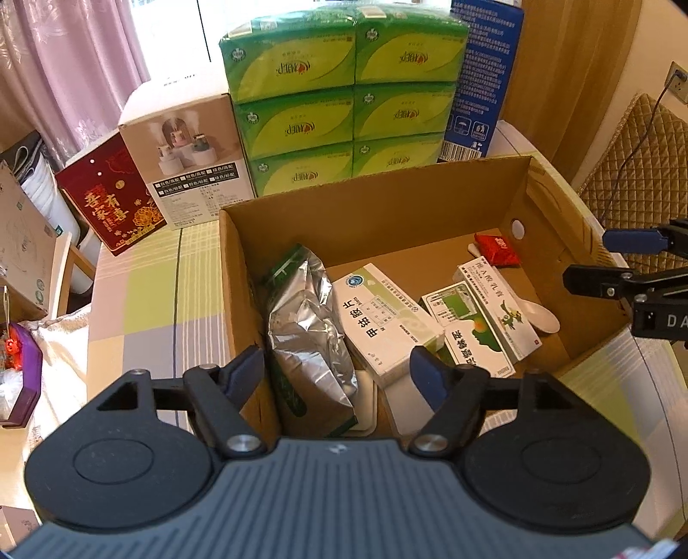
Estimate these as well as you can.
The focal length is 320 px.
Operator: What's the straight distance from the surface at [373, 363] over to the foil bag seen at [308, 327]? I need it in cm.
Robot: Approx. 6.1 centimeters.
Operator: Taking depth into account, what's the distance between the surface at [124, 231] and the surface at [557, 397]? I need it in cm.
Robot: Approx. 43.1 centimeters.
Operator: Say the depth of the surface at [124, 231]. I need it in cm.
Robot: Approx. 33.1 centimeters.
Operator: Tell me the distance from the viewpoint to the foil bag seen at [308, 327]. I need it in cm.
Robot: Approx. 25.3 centimeters.
Operator: What's the camera depth reading for the surface at [152, 139]? I need it in cm.
Robot: Approx. 24.5 centimeters.
Operator: Let me check the distance from the surface at [152, 139] to the surface at [388, 365]. I need it in cm.
Robot: Approx. 29.8 centimeters.
